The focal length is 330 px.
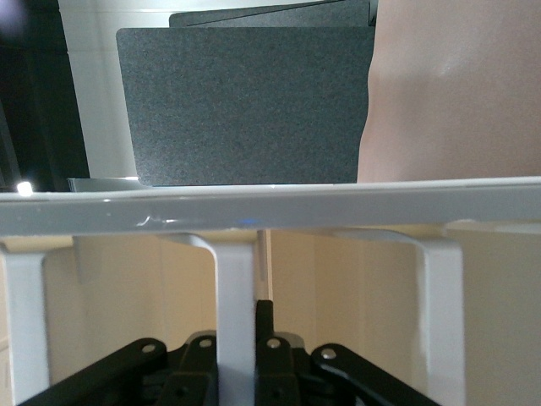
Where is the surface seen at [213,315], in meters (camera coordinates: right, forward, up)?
(-0.043, 0.235, -0.078)

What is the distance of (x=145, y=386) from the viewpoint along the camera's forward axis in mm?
100

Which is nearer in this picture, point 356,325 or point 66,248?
point 66,248

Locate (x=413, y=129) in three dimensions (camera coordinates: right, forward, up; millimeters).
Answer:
(144, 333, 79)

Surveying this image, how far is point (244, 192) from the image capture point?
0.094 metres

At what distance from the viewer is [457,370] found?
105 millimetres

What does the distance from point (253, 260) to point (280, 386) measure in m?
0.035

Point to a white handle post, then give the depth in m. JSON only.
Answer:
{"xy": [235, 314], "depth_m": 0.101}

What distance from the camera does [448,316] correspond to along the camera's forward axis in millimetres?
105

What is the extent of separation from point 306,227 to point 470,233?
0.458ft

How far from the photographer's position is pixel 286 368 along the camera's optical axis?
0.100m

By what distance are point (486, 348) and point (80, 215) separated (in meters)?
0.216

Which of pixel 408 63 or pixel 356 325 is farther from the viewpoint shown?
pixel 408 63

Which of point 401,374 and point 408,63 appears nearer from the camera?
point 401,374

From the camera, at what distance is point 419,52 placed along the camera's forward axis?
317mm

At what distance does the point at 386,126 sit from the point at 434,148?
0.129 meters

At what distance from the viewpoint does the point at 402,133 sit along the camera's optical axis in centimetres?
36.0

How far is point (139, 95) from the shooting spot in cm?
242.7
